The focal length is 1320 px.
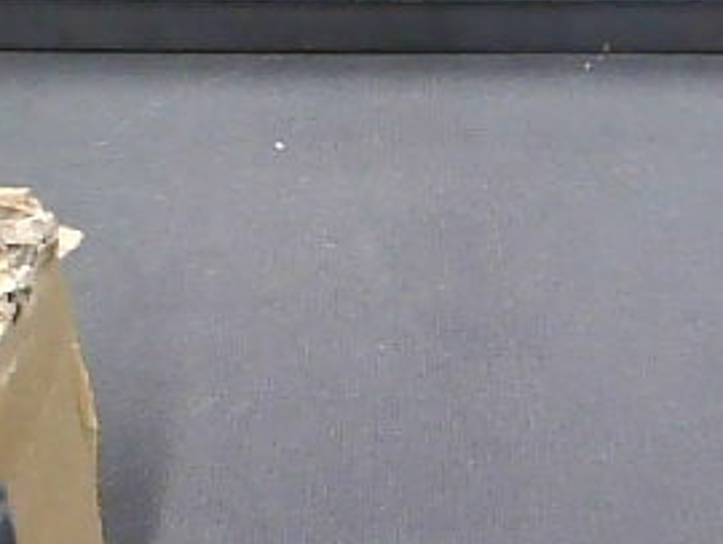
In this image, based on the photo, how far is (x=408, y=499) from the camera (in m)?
0.55

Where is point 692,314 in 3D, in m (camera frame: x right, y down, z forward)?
(0.161, 0.021, 0.641)

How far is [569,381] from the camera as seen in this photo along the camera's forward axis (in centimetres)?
60.5

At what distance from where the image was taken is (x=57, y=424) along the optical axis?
39.7 cm

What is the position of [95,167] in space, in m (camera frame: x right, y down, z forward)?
(-0.151, -0.060, 0.764)

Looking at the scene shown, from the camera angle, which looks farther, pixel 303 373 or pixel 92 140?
pixel 92 140

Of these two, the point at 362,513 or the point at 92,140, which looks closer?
the point at 362,513

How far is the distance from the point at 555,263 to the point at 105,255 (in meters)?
0.23

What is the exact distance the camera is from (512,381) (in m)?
0.61

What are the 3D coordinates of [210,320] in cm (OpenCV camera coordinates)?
(-7.3, 2.3, 65.0)

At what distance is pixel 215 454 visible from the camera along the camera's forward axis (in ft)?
1.89

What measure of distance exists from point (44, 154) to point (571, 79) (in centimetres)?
32.7

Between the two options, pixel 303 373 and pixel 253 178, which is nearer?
pixel 303 373

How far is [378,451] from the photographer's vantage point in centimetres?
57.3

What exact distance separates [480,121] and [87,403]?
423mm

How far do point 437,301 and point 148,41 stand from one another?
1.054 feet

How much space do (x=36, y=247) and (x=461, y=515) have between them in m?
0.24

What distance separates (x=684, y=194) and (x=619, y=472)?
22.3 cm

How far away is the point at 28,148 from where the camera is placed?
2.565 ft

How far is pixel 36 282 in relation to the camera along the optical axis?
370 millimetres

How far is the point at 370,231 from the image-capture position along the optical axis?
0.71m
